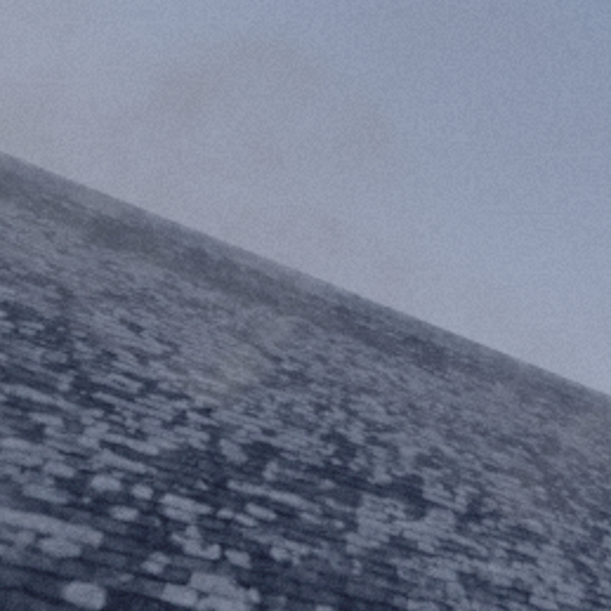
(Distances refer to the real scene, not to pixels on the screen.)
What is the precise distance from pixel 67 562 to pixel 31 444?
65.5 inches

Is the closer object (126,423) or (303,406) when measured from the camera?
(126,423)

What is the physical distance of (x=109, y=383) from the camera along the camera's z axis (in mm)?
9606

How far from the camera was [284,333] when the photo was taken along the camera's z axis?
12.3 m

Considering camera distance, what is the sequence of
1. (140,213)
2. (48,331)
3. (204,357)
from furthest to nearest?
(140,213) > (204,357) > (48,331)

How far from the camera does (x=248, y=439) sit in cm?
948

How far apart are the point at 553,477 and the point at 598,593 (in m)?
2.50

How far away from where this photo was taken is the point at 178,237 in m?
13.6

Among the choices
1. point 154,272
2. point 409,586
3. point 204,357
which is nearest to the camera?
point 409,586

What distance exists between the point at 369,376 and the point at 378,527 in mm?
3663

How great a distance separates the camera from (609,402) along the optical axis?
47.2ft

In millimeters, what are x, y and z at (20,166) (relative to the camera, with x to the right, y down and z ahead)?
(-4287, -1952, 13526)

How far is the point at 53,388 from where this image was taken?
9176 millimetres

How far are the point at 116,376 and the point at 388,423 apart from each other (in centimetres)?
373

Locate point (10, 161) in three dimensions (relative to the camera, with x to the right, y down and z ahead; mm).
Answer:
(-4419, -2016, 13533)

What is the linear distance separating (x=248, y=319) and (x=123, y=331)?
2176 mm

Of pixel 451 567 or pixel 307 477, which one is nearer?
pixel 451 567

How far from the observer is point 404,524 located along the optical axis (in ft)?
29.3

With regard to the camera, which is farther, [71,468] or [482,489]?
[482,489]

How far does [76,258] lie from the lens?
12.1m

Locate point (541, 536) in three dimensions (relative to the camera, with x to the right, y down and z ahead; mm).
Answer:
(3209, 3133, 9632)

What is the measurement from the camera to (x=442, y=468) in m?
10.4

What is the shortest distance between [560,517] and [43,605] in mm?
6991
